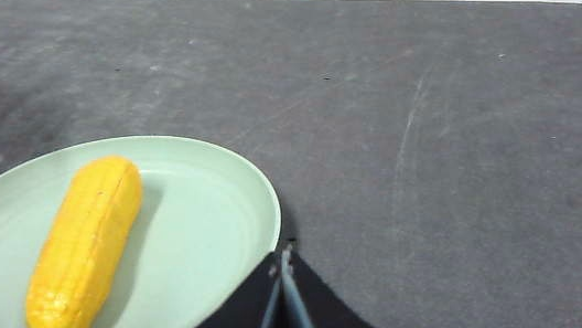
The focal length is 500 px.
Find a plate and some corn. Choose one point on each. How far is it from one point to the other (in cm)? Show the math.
Plate: at (208, 221), depth ≈ 32.2 cm
Corn: at (83, 246), depth ≈ 25.6 cm
Gap across the image ≈ 5.5 cm
Depth gap = 32.2 − 25.6 = 6.6 cm
Total distance = √(gap across the image² + depth gap²) = √(5.5² + 6.6²) = 8.6 cm
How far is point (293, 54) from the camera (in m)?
0.570
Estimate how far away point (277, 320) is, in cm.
11.3
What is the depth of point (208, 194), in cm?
34.2
